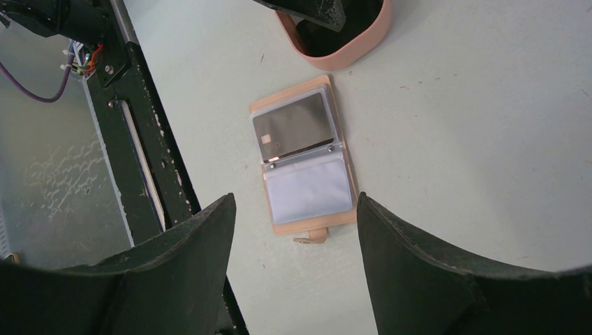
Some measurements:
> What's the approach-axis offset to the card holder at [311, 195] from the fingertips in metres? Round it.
0.09 metres
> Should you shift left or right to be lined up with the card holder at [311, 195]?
right
